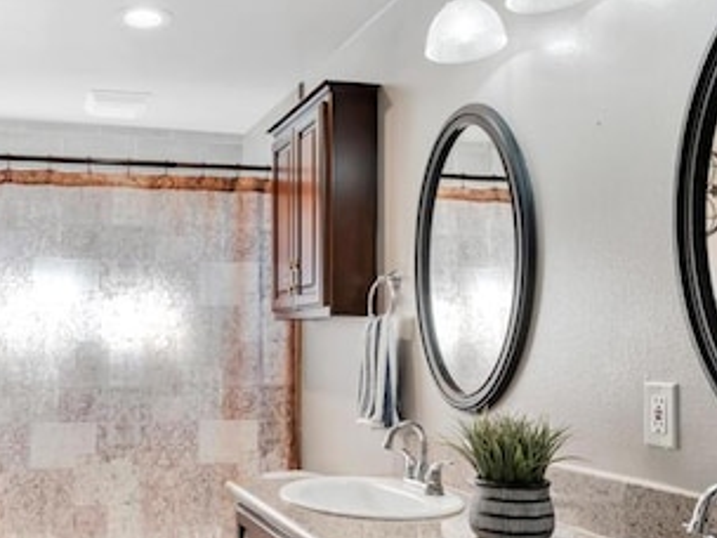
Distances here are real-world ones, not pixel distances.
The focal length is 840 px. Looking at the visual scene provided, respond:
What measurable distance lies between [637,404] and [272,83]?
2.41 meters

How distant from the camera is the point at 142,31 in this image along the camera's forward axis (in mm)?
3030

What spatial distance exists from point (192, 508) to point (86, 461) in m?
0.50

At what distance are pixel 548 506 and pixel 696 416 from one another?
318mm

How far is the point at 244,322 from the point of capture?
3643mm

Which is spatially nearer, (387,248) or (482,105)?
(482,105)

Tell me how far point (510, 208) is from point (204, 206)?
179 cm

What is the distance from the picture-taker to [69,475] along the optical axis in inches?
129

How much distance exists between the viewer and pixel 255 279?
3.70 metres

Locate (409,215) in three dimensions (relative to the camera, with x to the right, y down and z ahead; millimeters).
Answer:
(146, -160, 2716)

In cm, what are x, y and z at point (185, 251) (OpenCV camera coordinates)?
(-75, -8, 358)

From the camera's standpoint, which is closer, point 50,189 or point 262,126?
point 50,189

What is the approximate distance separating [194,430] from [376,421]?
120 centimetres

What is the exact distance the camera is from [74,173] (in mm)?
3462

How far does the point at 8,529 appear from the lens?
10.4 feet

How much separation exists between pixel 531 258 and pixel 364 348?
2.65 feet

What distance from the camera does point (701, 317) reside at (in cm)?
161

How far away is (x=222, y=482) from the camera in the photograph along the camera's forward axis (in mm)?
3519

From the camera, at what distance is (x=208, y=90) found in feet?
12.4

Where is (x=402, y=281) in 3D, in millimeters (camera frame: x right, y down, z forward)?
(127, 46, 2733)

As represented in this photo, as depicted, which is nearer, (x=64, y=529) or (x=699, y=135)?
(x=699, y=135)

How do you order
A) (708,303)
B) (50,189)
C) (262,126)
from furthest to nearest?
(262,126) > (50,189) > (708,303)

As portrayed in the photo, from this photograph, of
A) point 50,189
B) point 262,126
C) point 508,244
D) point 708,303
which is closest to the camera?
point 708,303
